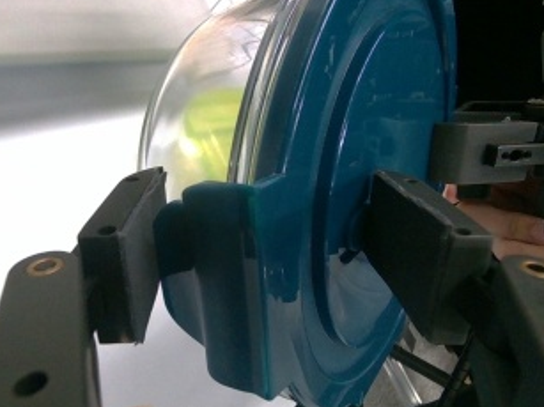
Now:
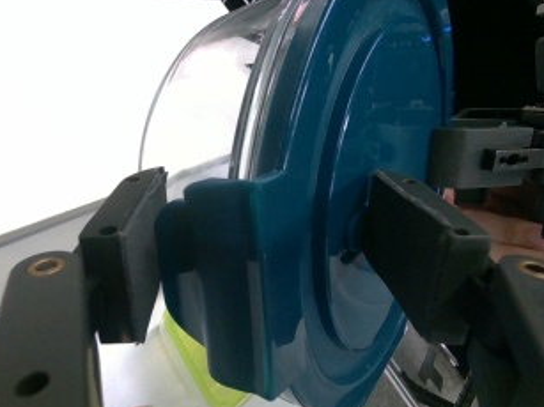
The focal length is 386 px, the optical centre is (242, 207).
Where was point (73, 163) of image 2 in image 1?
out of view
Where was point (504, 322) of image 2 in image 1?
on the gripper
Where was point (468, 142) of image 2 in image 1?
moved
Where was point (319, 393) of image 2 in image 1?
moved
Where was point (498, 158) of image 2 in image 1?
moved
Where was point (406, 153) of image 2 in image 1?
moved
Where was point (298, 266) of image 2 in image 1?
on the gripper
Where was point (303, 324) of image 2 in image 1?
on the gripper
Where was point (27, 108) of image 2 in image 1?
out of view
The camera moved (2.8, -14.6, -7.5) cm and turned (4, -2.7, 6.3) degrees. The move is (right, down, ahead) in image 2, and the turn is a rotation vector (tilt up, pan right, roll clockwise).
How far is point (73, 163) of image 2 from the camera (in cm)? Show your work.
Same point in image 1: out of view, so can't triangulate
Depth by eye ≈ 40.0 cm
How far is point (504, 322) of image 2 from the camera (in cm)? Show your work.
Same point in image 1: it moves with the camera, so can't triangulate
Depth by eye ≈ 6.2 cm
